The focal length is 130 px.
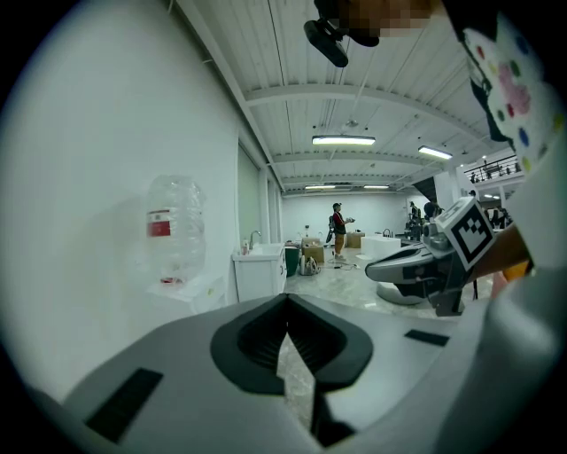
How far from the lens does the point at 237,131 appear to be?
158.1 centimetres

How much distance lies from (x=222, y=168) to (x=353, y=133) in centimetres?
257.4

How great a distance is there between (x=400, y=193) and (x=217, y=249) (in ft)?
20.928

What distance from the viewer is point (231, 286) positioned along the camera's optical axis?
4.245 feet

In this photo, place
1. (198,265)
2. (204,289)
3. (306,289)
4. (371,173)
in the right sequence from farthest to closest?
(371,173)
(306,289)
(198,265)
(204,289)

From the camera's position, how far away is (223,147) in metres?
1.239

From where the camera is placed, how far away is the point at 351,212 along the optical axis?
4771mm

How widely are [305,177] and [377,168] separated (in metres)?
2.488

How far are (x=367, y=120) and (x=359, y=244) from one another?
4.249 metres

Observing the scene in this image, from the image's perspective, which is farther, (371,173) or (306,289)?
(371,173)

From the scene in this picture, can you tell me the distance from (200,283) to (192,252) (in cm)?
15.3

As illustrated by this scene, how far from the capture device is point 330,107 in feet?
5.260

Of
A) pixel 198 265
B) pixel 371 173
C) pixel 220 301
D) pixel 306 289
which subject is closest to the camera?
pixel 198 265

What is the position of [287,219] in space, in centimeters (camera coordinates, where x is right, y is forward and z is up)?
(14.4, 513.1, 29.9)

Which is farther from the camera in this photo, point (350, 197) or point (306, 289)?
point (350, 197)

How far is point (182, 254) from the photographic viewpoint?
44.3 cm

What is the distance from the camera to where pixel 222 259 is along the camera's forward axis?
1198 mm

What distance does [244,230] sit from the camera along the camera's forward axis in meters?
2.132

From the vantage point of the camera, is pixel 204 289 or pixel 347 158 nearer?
pixel 204 289

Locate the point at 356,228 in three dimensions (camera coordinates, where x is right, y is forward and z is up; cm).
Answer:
(282.8, 481.0, -4.4)

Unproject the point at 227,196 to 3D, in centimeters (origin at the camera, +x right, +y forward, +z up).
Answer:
(-60.6, 134.9, 33.1)

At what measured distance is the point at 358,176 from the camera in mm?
4235

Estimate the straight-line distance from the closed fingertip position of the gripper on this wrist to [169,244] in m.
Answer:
0.536

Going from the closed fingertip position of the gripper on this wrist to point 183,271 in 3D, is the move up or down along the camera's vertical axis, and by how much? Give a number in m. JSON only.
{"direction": "down", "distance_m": 0.127}

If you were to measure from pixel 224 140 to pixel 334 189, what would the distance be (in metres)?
4.421

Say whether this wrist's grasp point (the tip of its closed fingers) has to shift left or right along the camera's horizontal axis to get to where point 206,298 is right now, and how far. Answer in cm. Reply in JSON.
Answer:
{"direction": "left", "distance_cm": 33.4}

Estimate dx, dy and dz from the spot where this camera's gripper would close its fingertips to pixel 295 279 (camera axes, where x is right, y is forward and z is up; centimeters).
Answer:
(23.1, 250.2, -102.1)
